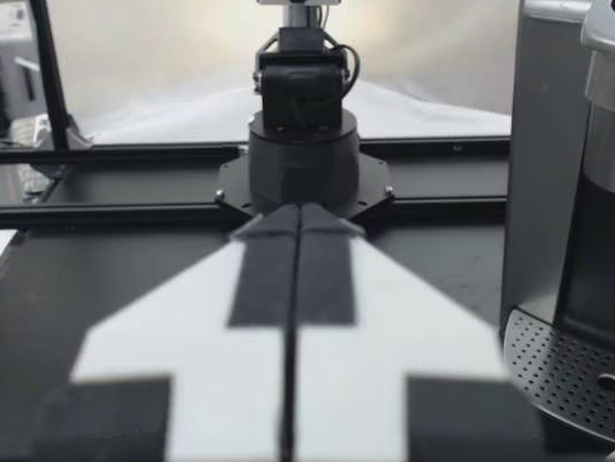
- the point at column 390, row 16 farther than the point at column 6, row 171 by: 15 cm
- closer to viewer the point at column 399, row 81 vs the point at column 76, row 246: the point at column 76, row 246
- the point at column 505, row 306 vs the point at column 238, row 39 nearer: the point at column 505, row 306
